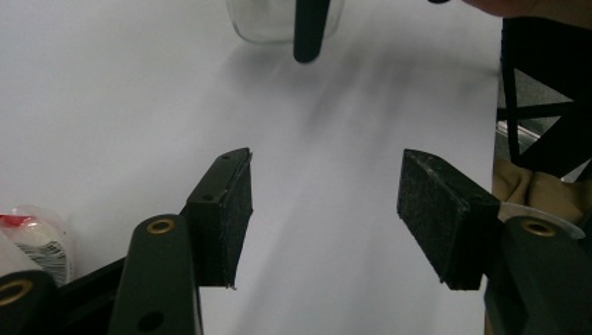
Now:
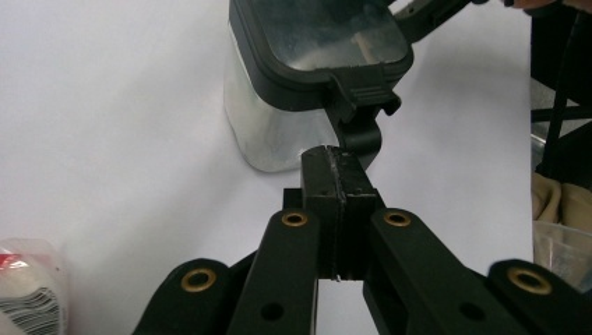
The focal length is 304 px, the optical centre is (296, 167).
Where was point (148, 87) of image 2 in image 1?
[142, 84]
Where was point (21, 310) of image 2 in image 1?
[37, 254]
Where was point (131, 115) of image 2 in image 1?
[128, 108]
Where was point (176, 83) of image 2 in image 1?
[167, 80]
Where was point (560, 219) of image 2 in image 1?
[526, 202]
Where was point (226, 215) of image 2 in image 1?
hidden
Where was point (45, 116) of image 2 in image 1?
[53, 110]
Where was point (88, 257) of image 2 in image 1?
[90, 227]
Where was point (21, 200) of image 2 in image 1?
[34, 179]
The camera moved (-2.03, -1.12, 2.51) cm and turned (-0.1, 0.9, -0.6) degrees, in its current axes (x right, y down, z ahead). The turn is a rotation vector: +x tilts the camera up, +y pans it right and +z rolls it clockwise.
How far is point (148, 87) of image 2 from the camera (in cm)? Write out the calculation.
In image 1: (142, 84)
Lens distortion: small
With the camera's turn undone = (142, 84) rotated by (0.1, -0.9, 0.6) degrees = (137, 81)
Shift in x = 137 - 148 = -11 px
Pixels from centre = 137 - 296 = -159 px
Depth = (focal length * move right - pixels from centre * move ahead) / shift = (304 * (-2.03) - (-159) * 2.51) / (-11) = (-617.12 - (-399.09)) / (-11) = -218.03 / (-11) = 19.8 cm
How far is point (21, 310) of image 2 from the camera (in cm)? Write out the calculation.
In image 1: (37, 254)
Lens distortion: small
With the camera's turn undone = (37, 254) rotated by (0.1, -0.9, 0.6) degrees = (28, 252)
Shift in y = 252 - 310 = -58 px
Pixels from centre = 252 - 167 = 85 px
Depth = (focal length * move down - pixels from centre * move ahead) / shift = (304 * (-1.12) - 85 * 2.51) / (-58) = (-340.48 - 213.35) / (-58) = -553.83 / (-58) = 9.5 cm
